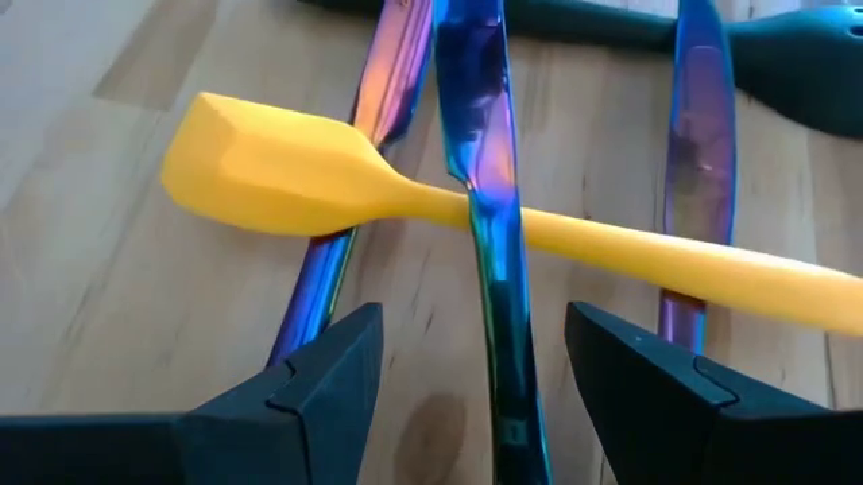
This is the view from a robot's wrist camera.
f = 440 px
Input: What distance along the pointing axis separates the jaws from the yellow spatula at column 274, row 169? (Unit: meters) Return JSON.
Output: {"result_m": 0.023}
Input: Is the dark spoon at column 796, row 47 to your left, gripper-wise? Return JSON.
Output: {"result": false}
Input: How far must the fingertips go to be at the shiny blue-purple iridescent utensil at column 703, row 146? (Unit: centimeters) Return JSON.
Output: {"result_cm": 9.2}
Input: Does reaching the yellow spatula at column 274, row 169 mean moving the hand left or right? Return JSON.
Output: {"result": "left"}
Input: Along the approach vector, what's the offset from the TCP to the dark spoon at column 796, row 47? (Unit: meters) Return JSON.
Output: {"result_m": 0.072}
